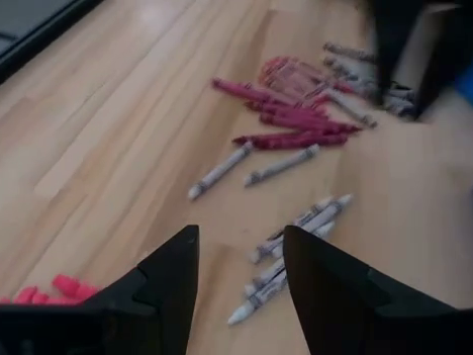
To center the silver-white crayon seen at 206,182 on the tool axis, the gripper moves 1.7 cm to the left and 4.0 cm down.
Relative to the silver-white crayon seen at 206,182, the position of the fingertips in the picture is lower.
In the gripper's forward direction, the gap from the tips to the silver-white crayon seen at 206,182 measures 17.2 cm.
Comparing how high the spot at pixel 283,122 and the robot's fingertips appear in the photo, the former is higher.
